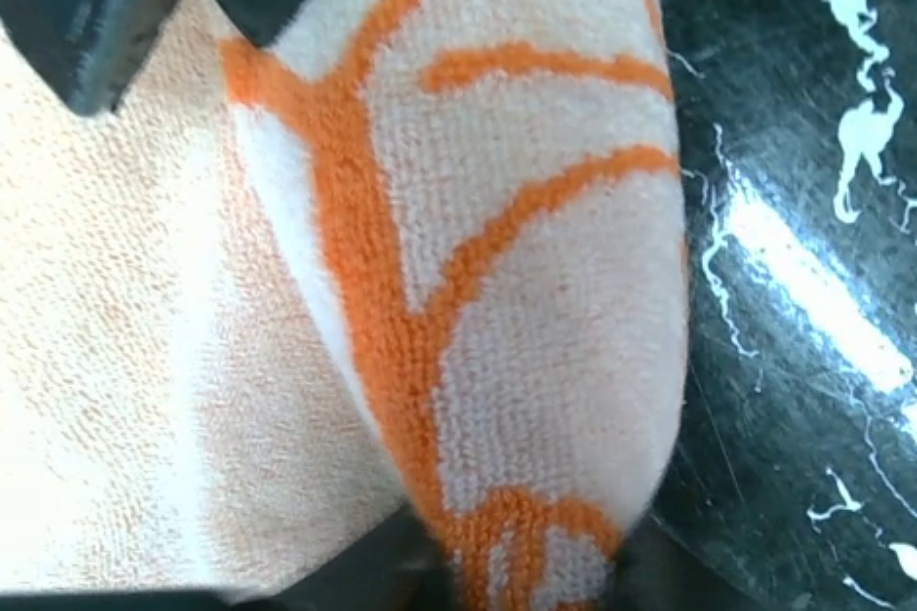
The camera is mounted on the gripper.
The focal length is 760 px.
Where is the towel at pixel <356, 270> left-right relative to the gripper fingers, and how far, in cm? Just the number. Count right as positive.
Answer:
-2.2
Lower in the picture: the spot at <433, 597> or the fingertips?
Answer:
the spot at <433, 597>
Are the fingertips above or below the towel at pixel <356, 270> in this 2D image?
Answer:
below
